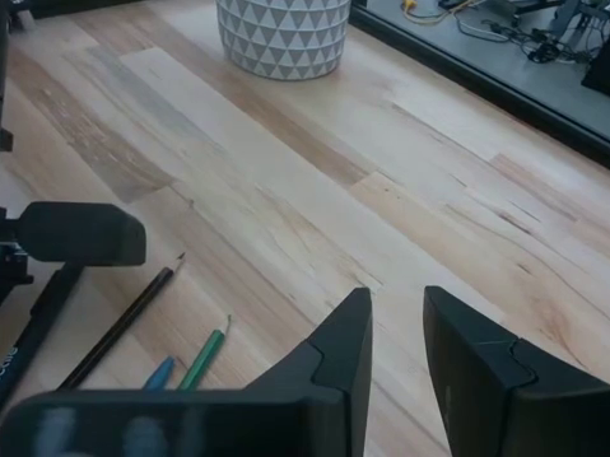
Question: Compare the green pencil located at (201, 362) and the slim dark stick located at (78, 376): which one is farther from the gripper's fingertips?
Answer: slim dark stick

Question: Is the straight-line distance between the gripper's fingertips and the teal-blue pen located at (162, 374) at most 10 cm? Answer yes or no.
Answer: No.

